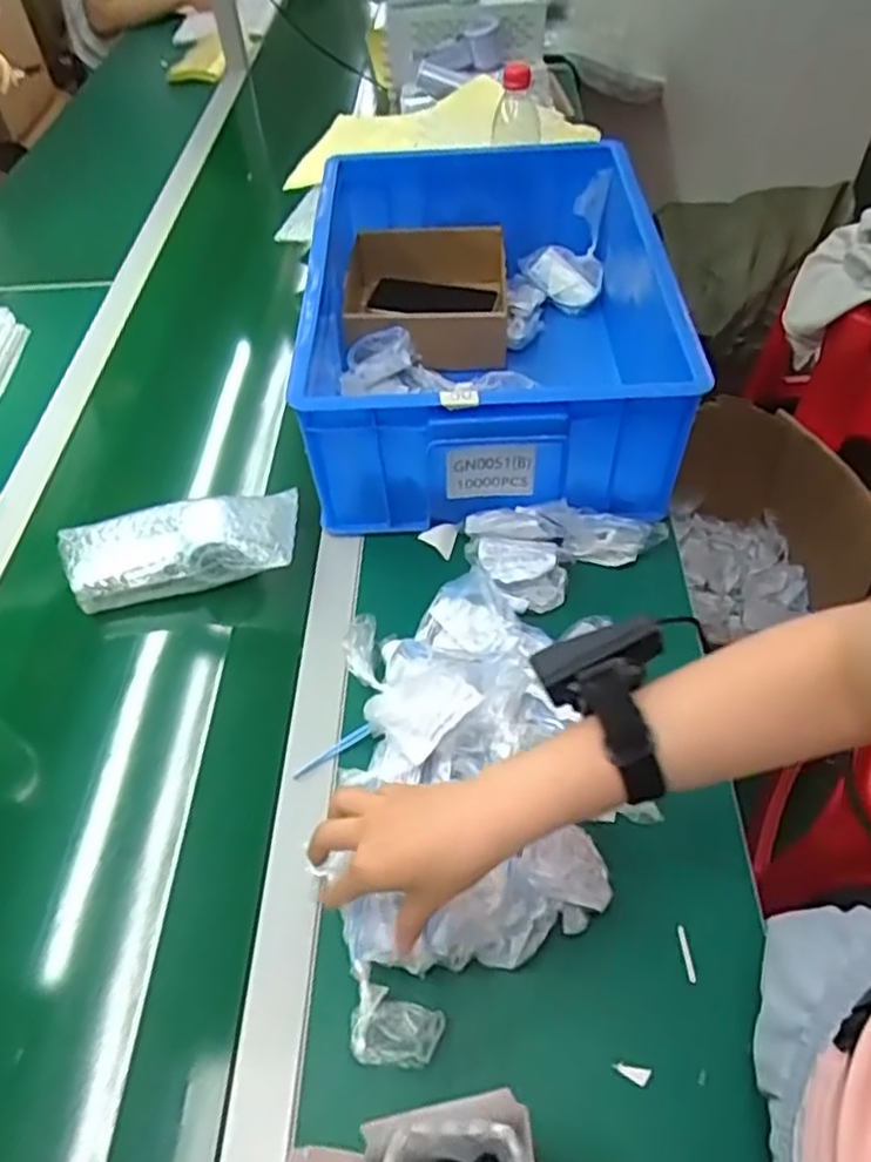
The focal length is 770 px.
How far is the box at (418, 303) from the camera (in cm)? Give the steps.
Opposite edges: (344, 299), (506, 299)
Physical size: about 19.5 cm
Apparent size = 506 - 344 = 162 px
Distance from the camera = focal length * physical size / apparent size = 770 * 19.5 / 162 = 92.7 cm
